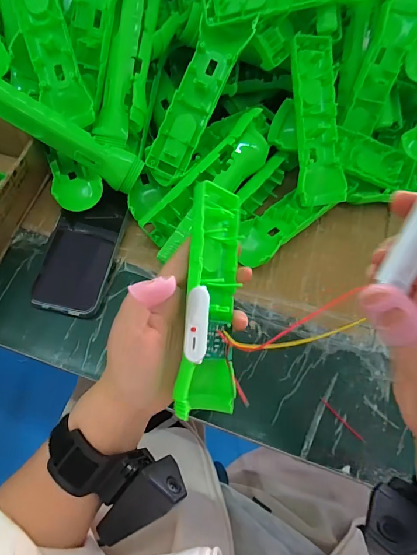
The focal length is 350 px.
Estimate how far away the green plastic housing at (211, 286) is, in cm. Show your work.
Opposite edges: (209, 181), (203, 409)
Actual size ≈ 16.5 cm
Size in pixels = √((209 - 203)² + (409 - 181)²) = 228 px
Depth = focal length · actual size / size in pixels = 350 · 16.5 / 228 = 25.3 cm
